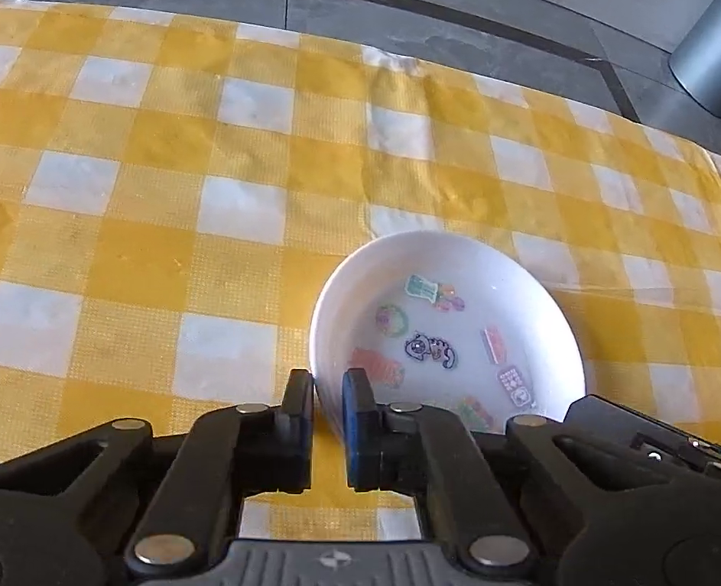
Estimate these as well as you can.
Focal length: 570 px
What's nearer the camera in this picture, the spot at <319, 466> or the spot at <609, 81>?

The spot at <319, 466>.

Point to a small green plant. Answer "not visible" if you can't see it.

not visible

How far is the shallow white bowl located at <445, 326> from where the picture was taken? Answer "not visible" if you can't see it.

Around 193 mm.

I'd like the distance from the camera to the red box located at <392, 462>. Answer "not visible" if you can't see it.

not visible

What depth would a depth sensor at the camera report for the yellow-and-white checked tablecloth located at <102, 212>? Answer "not visible" if you can't see it.

Around 177 mm.

